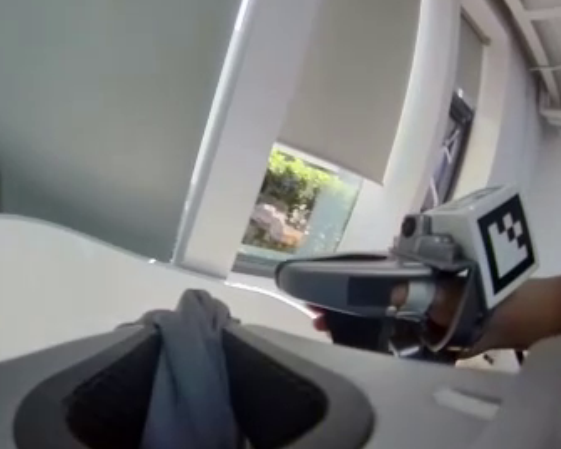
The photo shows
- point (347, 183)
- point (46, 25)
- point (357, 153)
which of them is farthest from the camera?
point (347, 183)

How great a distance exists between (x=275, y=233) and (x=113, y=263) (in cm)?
92.4

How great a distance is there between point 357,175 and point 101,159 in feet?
3.909

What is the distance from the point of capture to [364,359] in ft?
0.273

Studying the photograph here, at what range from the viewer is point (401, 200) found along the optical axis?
1.343m

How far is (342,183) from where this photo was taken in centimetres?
156.2

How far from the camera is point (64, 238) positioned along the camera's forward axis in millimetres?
599

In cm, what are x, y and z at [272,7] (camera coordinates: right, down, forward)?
(3.0, -75.7, 73.7)

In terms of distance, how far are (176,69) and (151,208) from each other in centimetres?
56.4

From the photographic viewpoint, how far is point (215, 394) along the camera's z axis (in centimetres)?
9.4

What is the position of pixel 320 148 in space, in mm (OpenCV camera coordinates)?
(192, -340, 1163)

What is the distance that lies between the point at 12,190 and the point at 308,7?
1.374 meters

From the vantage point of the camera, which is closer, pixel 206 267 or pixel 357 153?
pixel 206 267

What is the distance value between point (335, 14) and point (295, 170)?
2.584 feet

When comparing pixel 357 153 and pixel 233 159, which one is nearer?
pixel 233 159

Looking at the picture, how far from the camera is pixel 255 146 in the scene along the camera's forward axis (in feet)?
2.845

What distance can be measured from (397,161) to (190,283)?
1.222m

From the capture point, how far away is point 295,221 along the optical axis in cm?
149.8

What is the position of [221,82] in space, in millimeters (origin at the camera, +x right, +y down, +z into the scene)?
(-197, -553, 880)

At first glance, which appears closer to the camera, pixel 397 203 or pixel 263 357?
pixel 263 357

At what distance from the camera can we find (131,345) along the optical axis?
0.263ft

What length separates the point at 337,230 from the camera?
65.15 inches

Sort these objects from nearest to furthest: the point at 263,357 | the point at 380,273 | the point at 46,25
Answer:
the point at 263,357, the point at 380,273, the point at 46,25
